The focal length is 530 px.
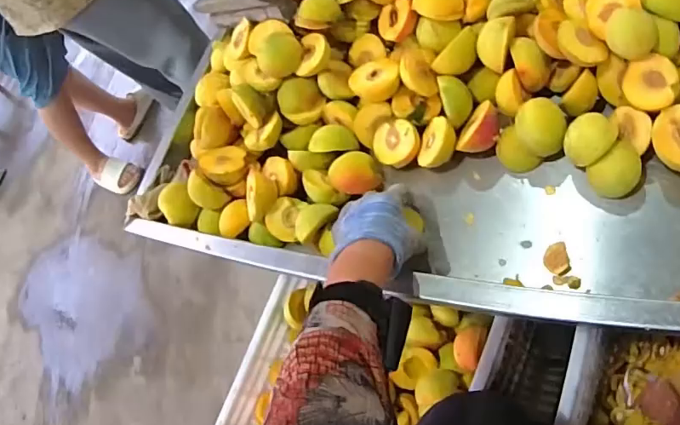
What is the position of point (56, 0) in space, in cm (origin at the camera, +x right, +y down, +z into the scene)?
(-56.4, -39.4, 85.4)

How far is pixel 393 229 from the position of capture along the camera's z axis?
0.49 meters

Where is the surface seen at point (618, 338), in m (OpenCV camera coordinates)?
(0.436, 0.212, 0.733)

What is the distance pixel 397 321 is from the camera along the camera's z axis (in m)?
0.47

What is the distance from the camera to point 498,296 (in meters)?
0.46

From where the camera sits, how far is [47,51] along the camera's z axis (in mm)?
1296

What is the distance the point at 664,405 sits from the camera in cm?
30.3

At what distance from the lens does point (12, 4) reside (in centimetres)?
87.3

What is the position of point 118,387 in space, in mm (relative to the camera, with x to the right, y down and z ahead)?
(-603, 491, 1288)

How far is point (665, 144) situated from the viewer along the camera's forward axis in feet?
1.41

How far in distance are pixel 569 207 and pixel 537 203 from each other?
0.04 meters

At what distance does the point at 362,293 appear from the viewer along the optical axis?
1.412 ft

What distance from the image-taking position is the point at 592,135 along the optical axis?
46.2 centimetres
